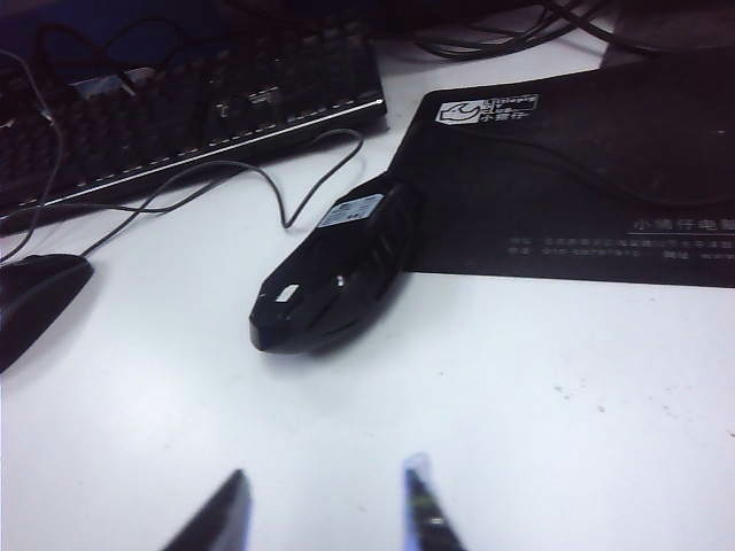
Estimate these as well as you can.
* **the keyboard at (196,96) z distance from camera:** 0.446 m
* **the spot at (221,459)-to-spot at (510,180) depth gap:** 0.090 m
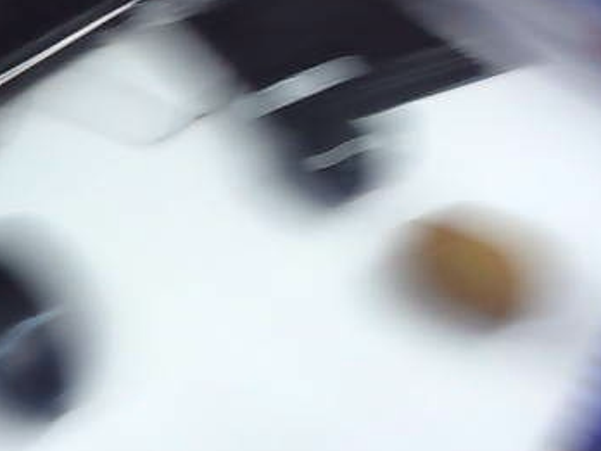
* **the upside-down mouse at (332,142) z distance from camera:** 0.457 m
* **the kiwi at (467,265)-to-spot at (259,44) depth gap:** 0.155 m
